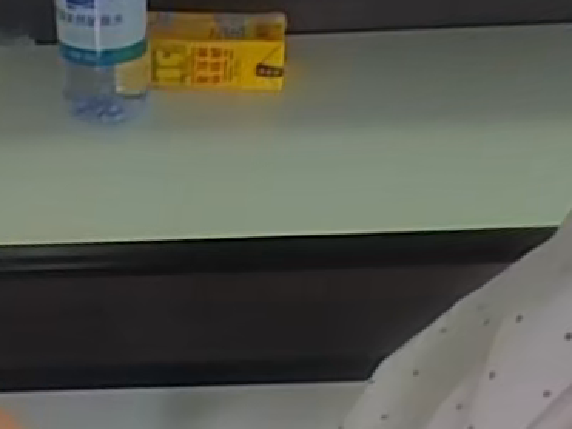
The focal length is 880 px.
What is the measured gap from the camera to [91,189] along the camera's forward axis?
0.536 meters

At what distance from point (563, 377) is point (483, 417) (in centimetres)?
2.8

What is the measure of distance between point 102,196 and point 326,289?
0.150 m

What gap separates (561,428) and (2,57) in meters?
0.558

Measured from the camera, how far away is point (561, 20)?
31.09 inches

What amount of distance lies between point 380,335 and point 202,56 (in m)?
0.237

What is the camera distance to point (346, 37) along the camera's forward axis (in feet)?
2.511

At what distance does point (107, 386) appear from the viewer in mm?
609

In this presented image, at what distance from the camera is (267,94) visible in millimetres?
670

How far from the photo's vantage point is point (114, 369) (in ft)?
1.978

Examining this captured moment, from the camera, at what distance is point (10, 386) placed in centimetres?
59.6

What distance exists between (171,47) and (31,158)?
141mm

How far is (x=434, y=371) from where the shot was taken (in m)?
0.374

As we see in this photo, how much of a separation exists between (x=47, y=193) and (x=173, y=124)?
12.4cm

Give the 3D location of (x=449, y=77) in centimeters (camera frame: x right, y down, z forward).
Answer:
(12.0, -10.2, 72.0)

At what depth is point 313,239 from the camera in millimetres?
523

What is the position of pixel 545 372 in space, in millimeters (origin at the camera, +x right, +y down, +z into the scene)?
(75, 47, 275)

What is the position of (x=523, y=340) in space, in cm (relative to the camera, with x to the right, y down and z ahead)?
(6.9, 3.8, 27.7)
